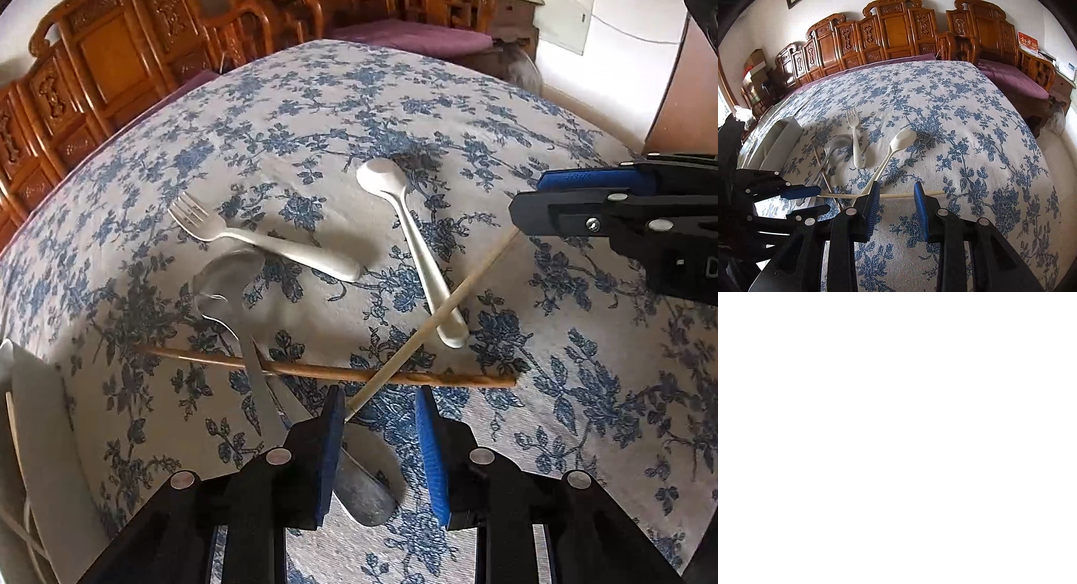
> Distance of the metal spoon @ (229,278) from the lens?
17.6 centimetres.
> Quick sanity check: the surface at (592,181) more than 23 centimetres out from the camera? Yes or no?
No.
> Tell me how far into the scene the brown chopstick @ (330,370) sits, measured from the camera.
14.3 centimetres.
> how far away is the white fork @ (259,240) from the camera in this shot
19.0 centimetres.
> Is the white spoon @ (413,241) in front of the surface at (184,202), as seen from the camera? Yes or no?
Yes.
